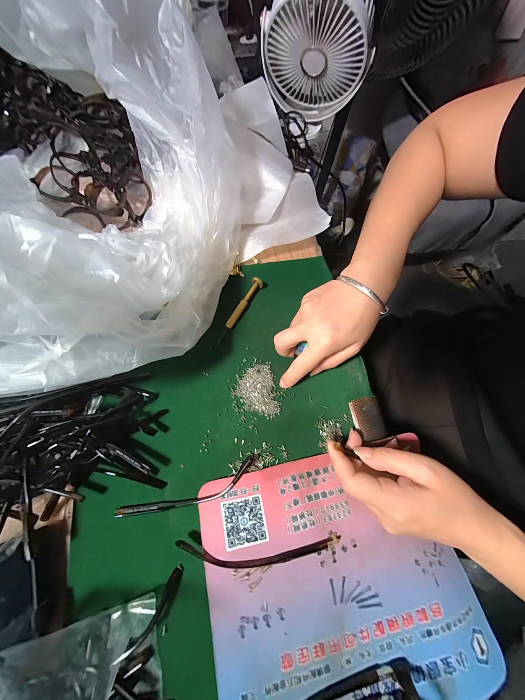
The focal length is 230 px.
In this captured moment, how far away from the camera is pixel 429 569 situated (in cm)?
21.0

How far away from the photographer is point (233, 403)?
255mm

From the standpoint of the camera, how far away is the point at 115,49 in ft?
0.675

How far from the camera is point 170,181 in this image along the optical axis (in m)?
0.283

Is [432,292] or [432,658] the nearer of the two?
[432,658]

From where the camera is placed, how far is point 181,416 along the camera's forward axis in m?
0.249

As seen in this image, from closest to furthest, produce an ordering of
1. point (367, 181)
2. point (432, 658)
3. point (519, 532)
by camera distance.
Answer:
point (519, 532)
point (432, 658)
point (367, 181)

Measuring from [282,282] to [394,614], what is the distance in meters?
0.349

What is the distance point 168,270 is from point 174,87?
0.193 metres

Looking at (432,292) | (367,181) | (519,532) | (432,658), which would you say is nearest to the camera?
(519,532)

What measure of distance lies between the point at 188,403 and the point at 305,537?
6.77 inches

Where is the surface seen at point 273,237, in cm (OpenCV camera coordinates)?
(1.5, -15.0, 30.7)

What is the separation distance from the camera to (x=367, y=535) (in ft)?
0.715

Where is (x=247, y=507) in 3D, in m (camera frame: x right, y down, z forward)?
(-0.014, 0.149, 0.219)

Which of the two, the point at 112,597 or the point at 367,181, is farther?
the point at 367,181

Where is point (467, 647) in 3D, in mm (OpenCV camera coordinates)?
(173, 251, 195)

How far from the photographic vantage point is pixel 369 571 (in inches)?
8.20

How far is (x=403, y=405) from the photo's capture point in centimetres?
34.2

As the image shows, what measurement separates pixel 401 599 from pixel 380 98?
136.1 centimetres

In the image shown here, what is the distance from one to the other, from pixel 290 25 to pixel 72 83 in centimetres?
30.8

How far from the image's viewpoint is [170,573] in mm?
203

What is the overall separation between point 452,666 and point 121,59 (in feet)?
1.945

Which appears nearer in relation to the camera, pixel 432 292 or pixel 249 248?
pixel 249 248
